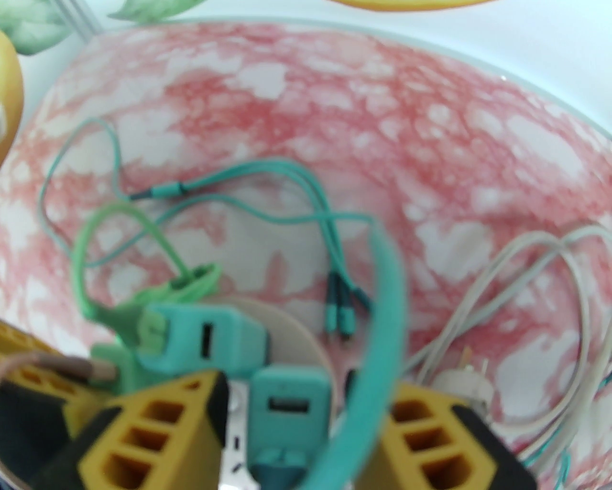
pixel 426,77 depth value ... 21.1 cm
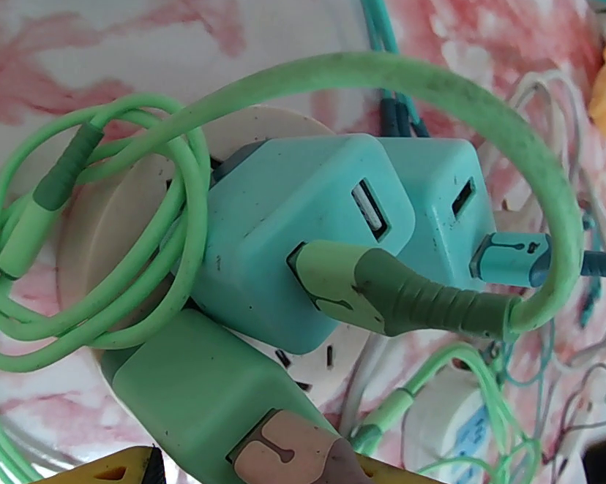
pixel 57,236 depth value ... 12.4 cm
